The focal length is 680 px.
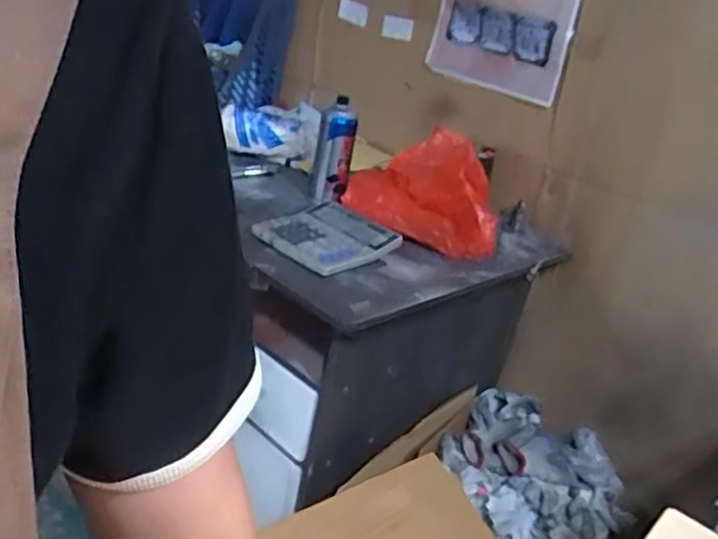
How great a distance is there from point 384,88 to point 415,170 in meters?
0.490

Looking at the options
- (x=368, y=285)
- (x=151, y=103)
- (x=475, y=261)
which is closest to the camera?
(x=151, y=103)

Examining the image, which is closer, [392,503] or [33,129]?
[33,129]

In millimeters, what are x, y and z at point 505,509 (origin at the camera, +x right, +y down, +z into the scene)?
(252, 413, 1175)

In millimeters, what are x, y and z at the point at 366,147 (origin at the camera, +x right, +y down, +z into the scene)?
(18, -300, 1677)

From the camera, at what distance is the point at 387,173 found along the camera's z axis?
1248 millimetres

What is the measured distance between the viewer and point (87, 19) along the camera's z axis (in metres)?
0.202

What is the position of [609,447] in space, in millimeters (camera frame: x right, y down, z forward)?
(488, 346, 1327)

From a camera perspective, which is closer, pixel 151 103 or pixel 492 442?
pixel 151 103

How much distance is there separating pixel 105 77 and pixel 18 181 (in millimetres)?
40

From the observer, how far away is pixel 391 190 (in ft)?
4.033

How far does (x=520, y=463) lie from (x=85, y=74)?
3.926 ft

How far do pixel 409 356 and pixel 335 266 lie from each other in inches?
8.79

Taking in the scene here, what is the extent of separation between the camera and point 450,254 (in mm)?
1155

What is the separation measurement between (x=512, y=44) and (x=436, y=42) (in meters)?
0.203

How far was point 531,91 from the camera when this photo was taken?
1.368 m

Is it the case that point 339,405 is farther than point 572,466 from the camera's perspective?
No

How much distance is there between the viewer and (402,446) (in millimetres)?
1198

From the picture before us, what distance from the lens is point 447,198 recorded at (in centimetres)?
120.2

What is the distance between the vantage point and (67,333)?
0.634 ft

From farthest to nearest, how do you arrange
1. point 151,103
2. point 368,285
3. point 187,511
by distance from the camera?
point 368,285, point 187,511, point 151,103

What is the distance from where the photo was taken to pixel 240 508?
0.332 meters

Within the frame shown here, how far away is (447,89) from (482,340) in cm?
61.3
